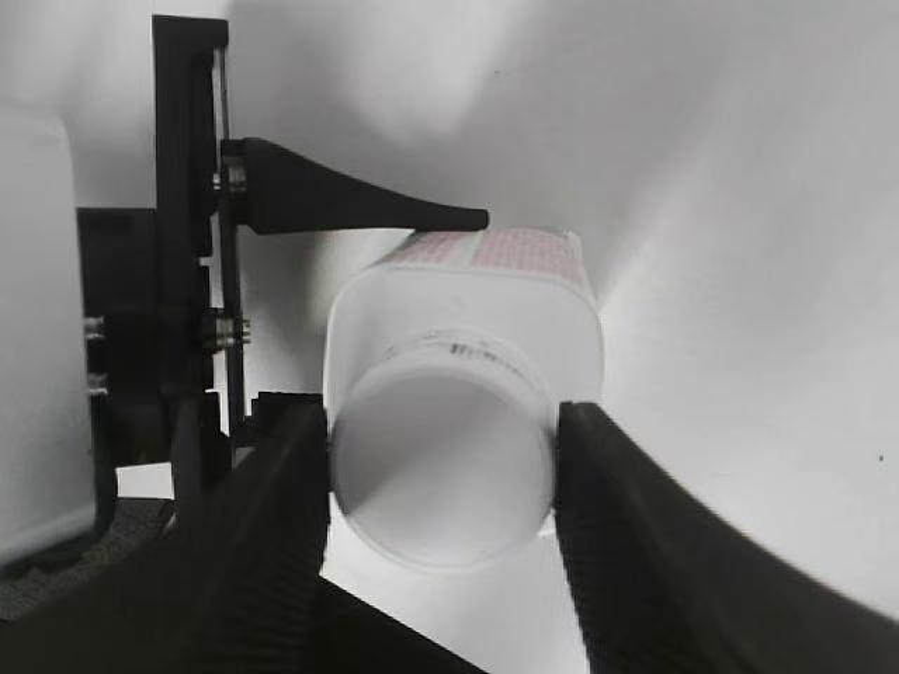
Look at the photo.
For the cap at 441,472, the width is 3.7 centimetres.
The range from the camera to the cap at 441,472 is 11.4 centimetres.
